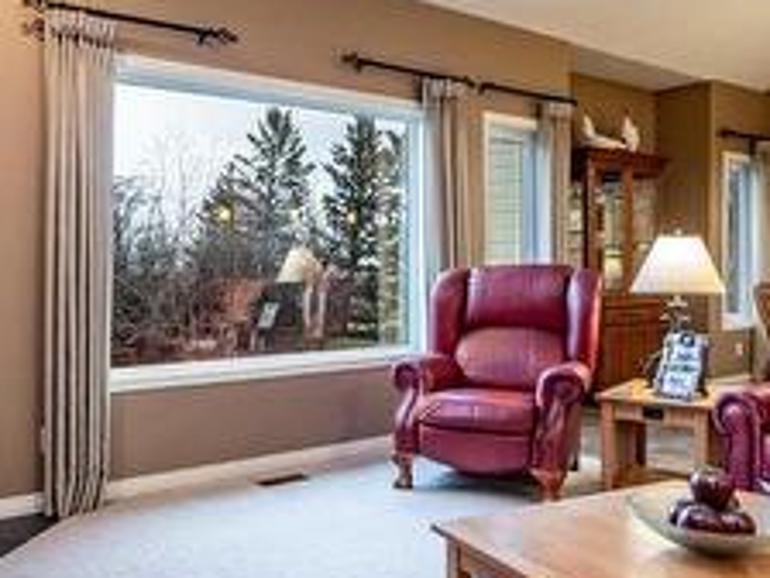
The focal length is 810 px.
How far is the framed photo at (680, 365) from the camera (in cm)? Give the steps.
Endpoints: (680, 330), (680, 400)
True span ≈ 30.2 cm
Span in pixels = 400 − 330 = 70 px
Distance from the camera = focal length × true span / span in pixels = 810 × 30.2 / 70 = 349.5 cm
